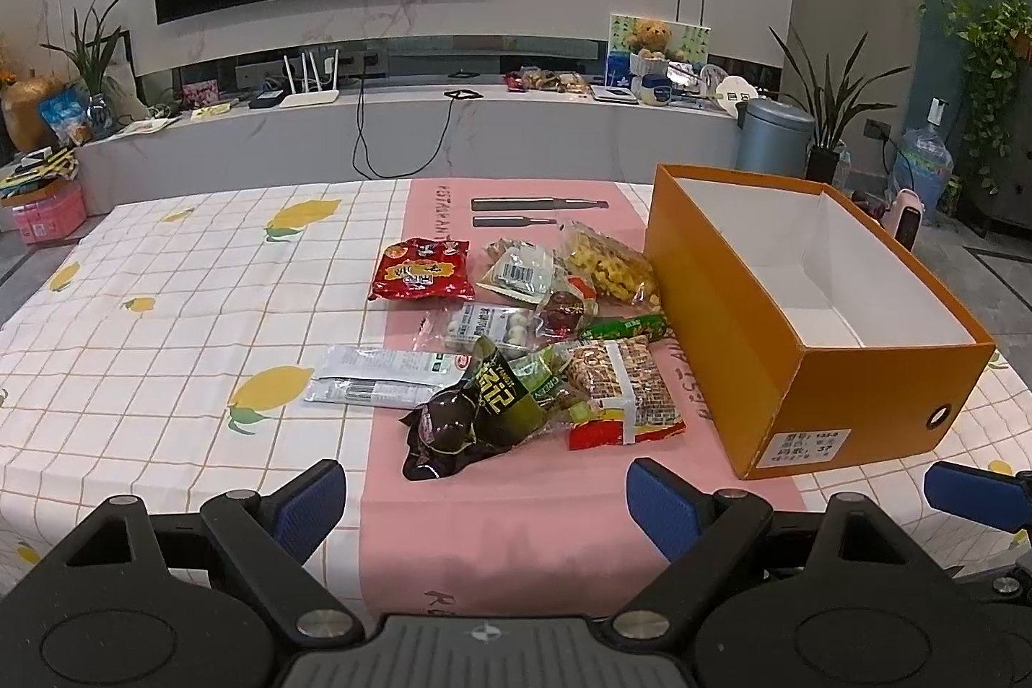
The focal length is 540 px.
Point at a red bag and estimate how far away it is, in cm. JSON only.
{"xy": [420, 278], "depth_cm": 46.4}
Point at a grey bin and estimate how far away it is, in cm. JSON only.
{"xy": [772, 136], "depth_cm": 141.3}
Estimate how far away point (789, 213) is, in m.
0.49
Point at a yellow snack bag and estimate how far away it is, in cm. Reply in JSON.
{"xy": [610, 269], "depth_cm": 45.3}
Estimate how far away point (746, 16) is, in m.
1.55
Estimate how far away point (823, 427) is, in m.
0.29
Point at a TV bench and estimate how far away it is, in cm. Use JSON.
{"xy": [411, 132], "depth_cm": 157.7}
